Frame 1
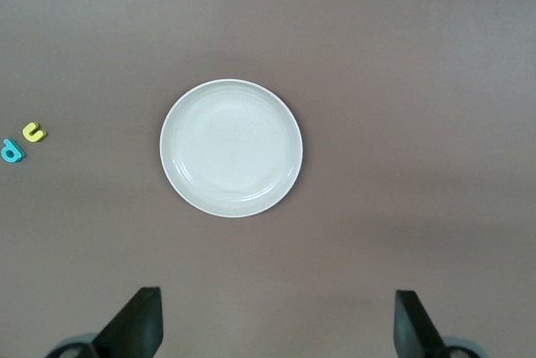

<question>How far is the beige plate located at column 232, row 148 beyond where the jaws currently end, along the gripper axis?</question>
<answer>approx. 42.0 centimeters</answer>
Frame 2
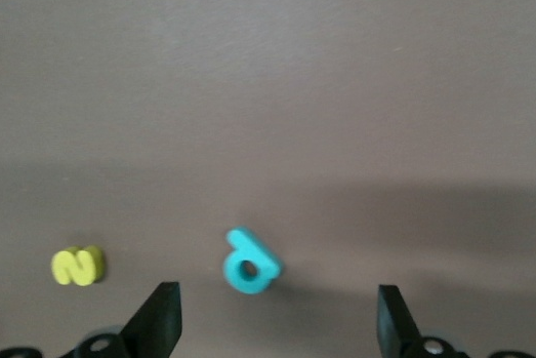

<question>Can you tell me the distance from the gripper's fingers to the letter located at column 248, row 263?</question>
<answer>approx. 4.6 centimeters</answer>
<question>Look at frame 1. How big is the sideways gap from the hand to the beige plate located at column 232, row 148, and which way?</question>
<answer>left 9.6 centimeters</answer>
